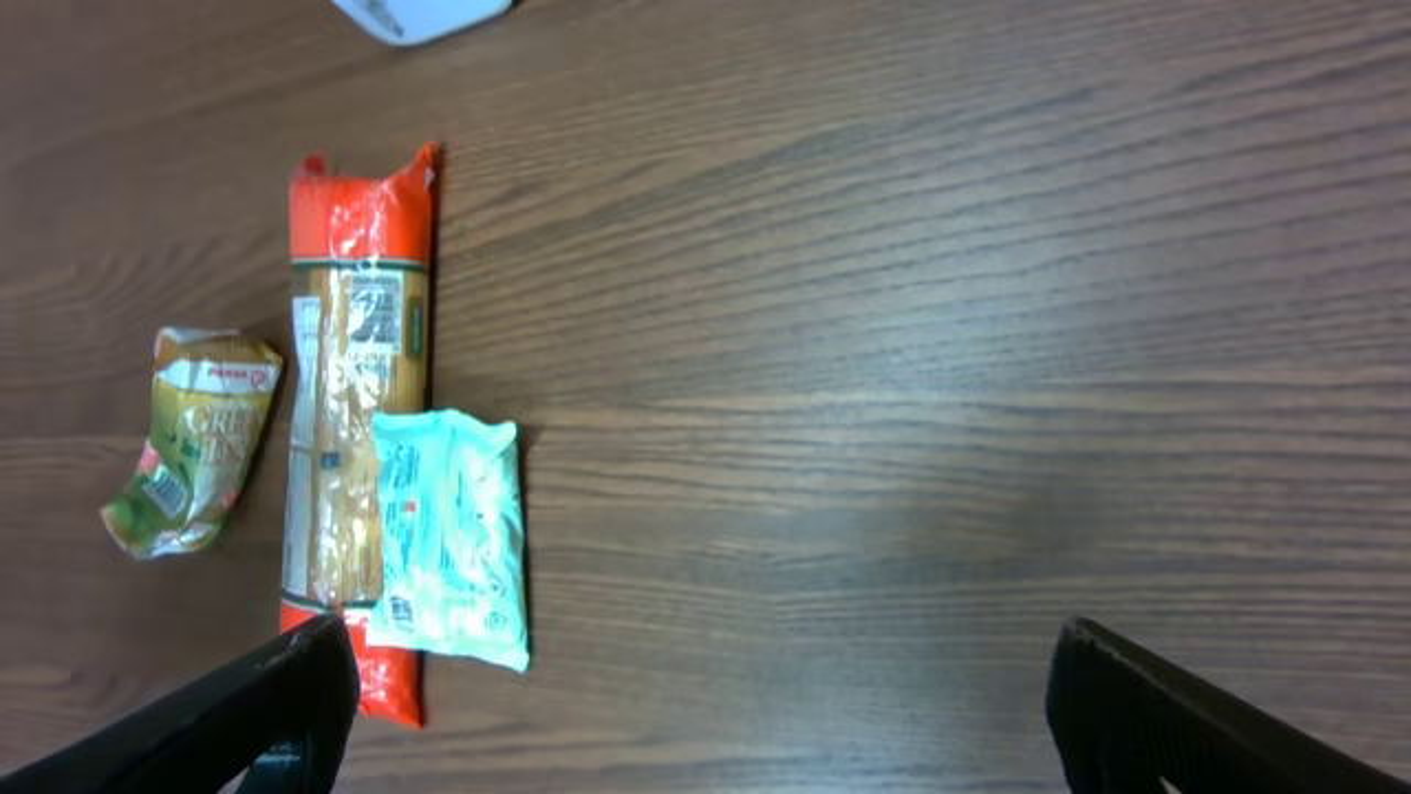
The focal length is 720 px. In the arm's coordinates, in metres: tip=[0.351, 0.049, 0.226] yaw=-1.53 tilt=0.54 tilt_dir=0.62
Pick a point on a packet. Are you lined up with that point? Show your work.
Packet: at (217, 367)
Going straight down, the gripper lands at: (865, 479)
Offset right in the picture ~ -0.352 m
Offset up in the picture ~ 0.052 m
Picture right, in the arm's axes = (cos(yaw), sin(yaw)) = (cos(-1.53), sin(-1.53)) = (0.041, -0.999)
Picture up, in the arm's axes = (-sin(yaw), cos(yaw)) = (0.999, 0.041)
Move = offset right * picture right + offset up * picture up = -0.352 * (0.041, -0.999) + 0.052 * (0.999, 0.041) = (0.038, 0.354) m
New position = tip + move = (0.351, 0.049) + (0.038, 0.354) = (0.389, 0.403) m
Length of the move = sqrt(0.038**2 + 0.354**2) = 0.356 m
Lined up (within 0.02 m)? 0.356 >= 0.02, so no
